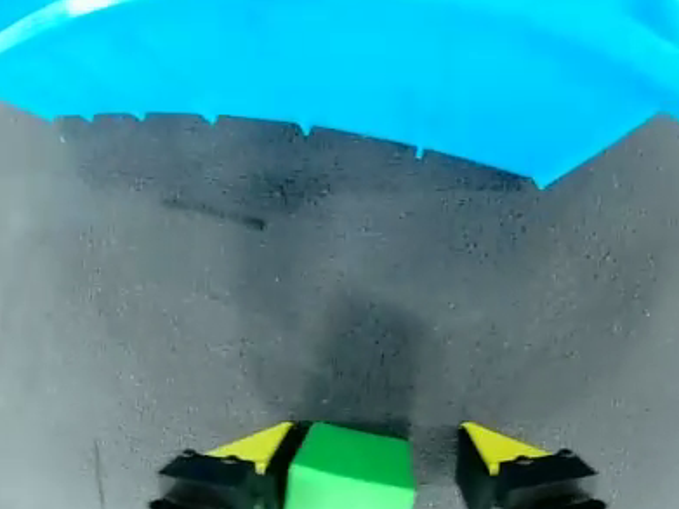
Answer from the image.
(1) Relative to the camera, is the green cube seen at (x=348, y=494) nearer than the point at (x=351, y=395)? Reply YES or NO.
Solution: YES
(2) depth check: the point at (x=145, y=346) vs the point at (x=372, y=105), which is farther
Solution: The point at (x=145, y=346)
(3) How far does the point at (x=678, y=205) lie from the point of view of this shot?
Solution: 0.088 m
(4) Please estimate how far the point at (x=678, y=205) lies from the green cube seen at (x=348, y=494).
Solution: 0.141 m
